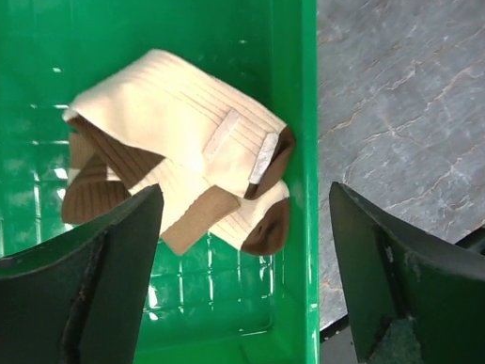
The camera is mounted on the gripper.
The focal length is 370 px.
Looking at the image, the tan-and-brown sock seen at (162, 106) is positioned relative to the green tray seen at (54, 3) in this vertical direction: down.
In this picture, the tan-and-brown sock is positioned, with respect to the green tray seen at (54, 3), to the right.
